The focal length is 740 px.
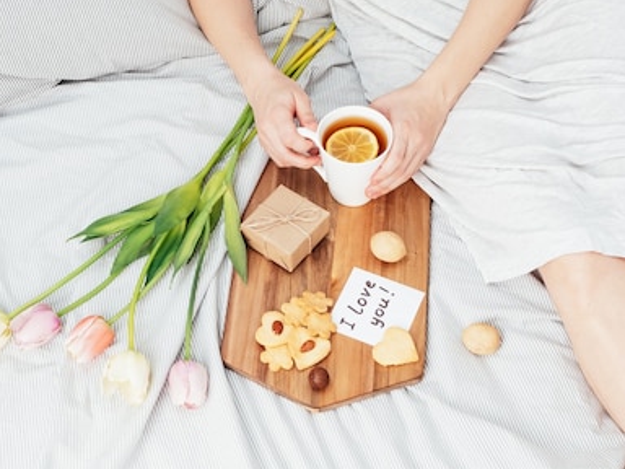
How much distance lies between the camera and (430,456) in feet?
2.85

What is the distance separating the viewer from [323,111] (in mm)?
1168

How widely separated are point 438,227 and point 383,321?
0.18 metres

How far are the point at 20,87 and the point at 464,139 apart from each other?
0.67 m

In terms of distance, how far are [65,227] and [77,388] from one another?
24cm

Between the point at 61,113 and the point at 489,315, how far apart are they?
27.3 inches

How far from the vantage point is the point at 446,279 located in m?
1.00

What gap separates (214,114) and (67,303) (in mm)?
362

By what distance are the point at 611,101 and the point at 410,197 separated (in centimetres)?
30

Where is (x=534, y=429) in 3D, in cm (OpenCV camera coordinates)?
(26, 23, 88)

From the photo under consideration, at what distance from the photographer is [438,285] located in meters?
1.00

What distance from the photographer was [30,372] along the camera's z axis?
0.92 m

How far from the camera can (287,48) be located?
4.08 feet

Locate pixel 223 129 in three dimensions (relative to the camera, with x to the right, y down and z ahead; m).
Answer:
(-0.14, -0.16, 1.12)

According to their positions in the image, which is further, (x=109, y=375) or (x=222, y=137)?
(x=222, y=137)

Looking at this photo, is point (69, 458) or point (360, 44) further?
point (360, 44)

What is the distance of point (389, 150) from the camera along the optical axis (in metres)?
0.96

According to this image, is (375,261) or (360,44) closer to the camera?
(375,261)

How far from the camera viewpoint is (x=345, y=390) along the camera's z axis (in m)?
0.91

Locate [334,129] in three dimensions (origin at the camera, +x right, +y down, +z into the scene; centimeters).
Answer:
(3, -14, 98)

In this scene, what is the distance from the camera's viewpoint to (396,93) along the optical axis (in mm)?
1054
